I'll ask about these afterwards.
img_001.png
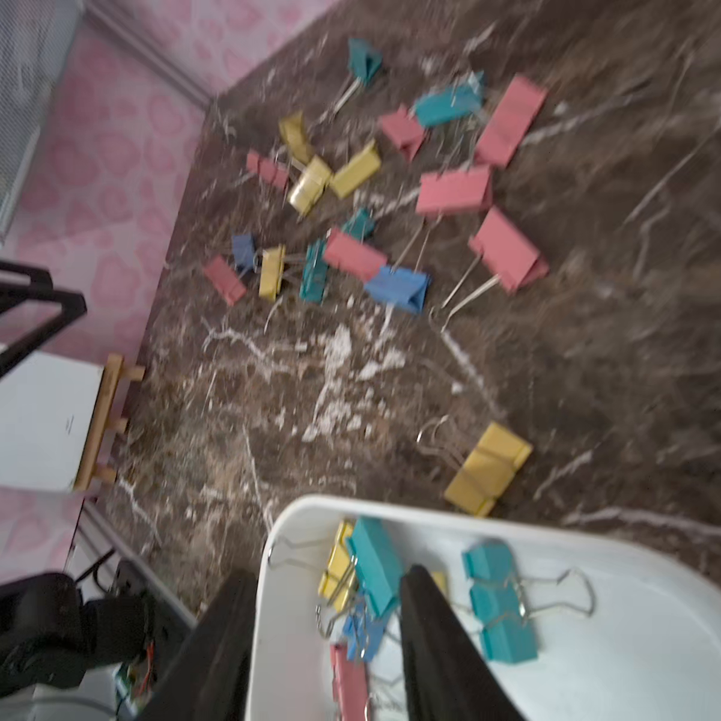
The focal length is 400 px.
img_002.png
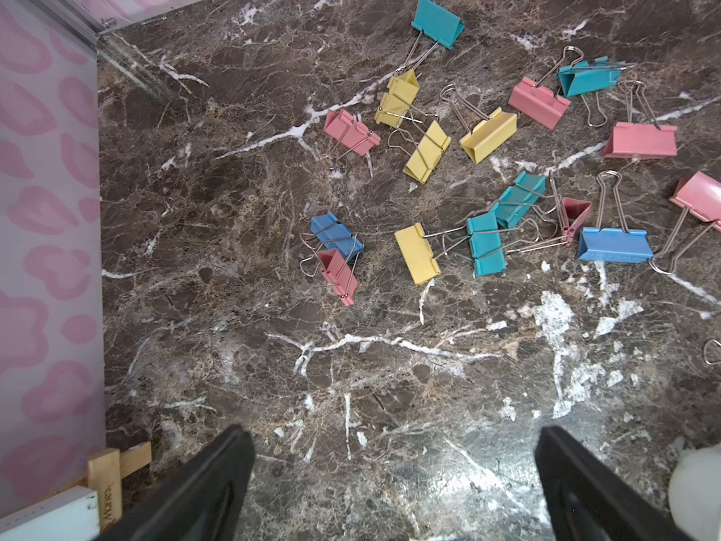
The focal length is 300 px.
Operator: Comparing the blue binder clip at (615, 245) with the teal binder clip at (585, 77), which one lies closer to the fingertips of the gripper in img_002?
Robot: The blue binder clip
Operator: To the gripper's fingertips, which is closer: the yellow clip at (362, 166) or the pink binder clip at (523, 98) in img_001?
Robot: The pink binder clip
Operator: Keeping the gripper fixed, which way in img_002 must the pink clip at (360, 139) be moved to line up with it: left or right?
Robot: Right
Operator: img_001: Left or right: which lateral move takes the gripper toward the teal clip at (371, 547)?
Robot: Right
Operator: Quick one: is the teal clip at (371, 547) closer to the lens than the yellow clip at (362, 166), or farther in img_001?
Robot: Closer
